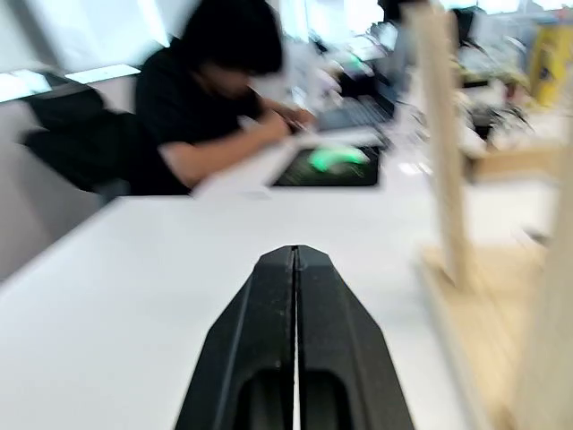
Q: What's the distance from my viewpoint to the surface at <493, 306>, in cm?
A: Estimated at 24.5cm.
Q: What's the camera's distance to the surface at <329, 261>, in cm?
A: 8.0cm.
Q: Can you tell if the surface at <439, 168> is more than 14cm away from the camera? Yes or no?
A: Yes
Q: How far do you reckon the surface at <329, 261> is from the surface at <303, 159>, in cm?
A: Somewhere around 64.2cm.
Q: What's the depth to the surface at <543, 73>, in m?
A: Maybe 0.702m.
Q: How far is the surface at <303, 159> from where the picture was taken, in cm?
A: The surface at <303, 159> sits about 68.9cm away.
